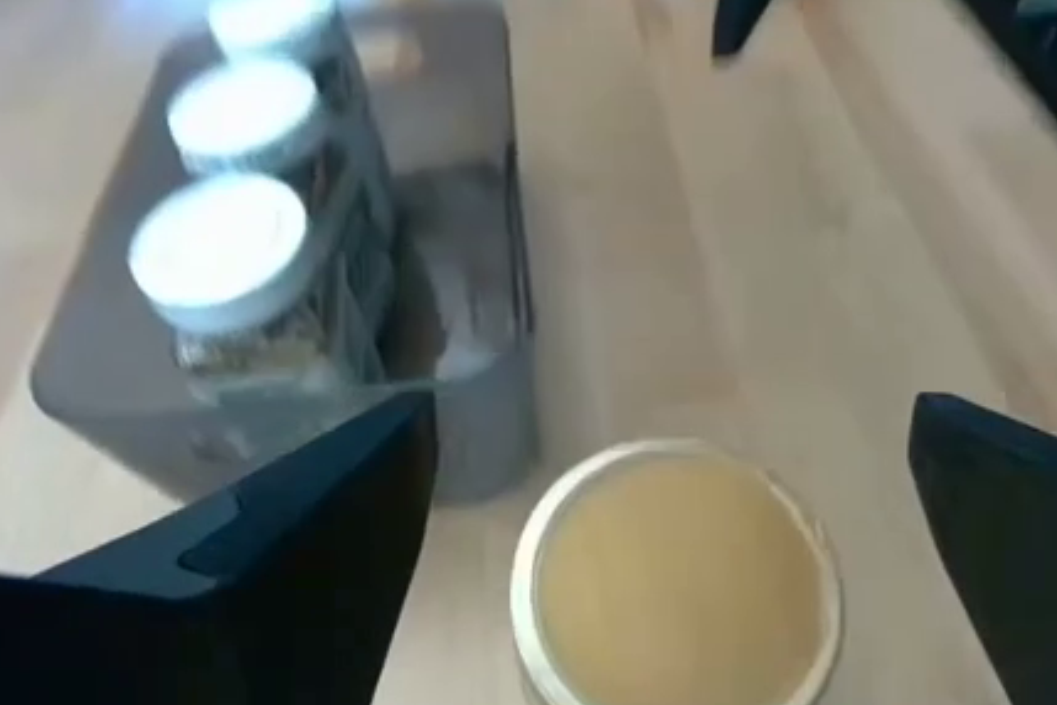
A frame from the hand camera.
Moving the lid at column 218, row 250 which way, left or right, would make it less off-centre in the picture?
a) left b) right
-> b)
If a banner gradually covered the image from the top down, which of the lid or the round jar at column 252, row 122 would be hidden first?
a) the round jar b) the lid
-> a)
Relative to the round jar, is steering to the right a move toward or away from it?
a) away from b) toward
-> a)
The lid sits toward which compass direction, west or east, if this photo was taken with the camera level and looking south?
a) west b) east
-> b)
